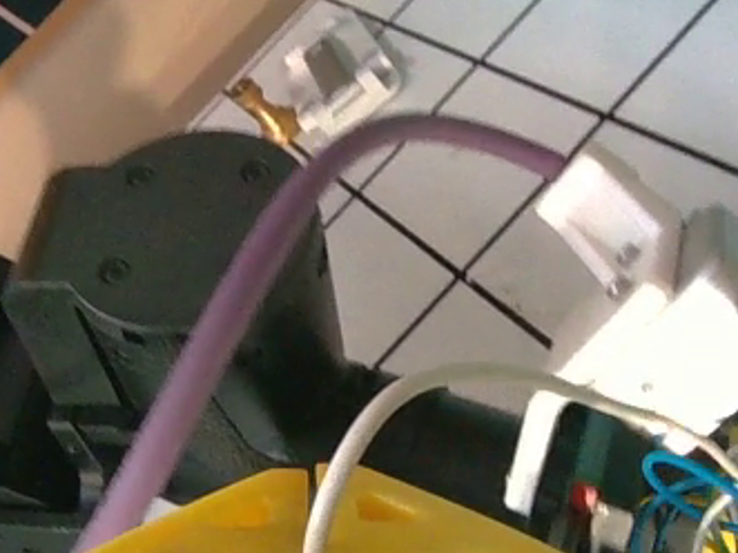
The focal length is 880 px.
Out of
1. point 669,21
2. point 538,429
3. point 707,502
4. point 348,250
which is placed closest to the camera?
point 538,429

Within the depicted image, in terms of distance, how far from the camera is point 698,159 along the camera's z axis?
14.66 inches

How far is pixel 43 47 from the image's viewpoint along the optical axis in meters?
0.637

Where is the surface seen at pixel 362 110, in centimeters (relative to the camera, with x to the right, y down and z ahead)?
(-0.4, -9.7, 51.2)

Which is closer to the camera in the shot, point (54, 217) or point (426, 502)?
point (426, 502)

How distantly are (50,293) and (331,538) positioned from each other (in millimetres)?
121

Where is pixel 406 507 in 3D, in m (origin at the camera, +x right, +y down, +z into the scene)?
(0.003, 0.021, 0.083)

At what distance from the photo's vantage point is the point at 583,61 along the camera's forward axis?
0.442m

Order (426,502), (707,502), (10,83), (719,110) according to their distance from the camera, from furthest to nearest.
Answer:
(10,83) > (719,110) > (707,502) > (426,502)

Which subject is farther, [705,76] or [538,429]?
[705,76]

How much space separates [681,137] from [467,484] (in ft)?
0.747

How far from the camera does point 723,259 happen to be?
0.576ft

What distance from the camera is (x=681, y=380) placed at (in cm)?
18.9

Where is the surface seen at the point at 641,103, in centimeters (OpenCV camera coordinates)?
(12.3, -7.9, 40.6)

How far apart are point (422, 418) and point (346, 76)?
324 millimetres

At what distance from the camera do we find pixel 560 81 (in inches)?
17.50

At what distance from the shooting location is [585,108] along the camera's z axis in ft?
1.396

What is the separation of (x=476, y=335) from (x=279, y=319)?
0.223m

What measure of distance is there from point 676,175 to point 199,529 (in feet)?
1.099

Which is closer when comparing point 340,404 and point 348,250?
point 340,404

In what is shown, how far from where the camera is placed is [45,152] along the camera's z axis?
2.213ft

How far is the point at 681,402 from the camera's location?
192 mm

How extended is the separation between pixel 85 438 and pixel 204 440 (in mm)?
36
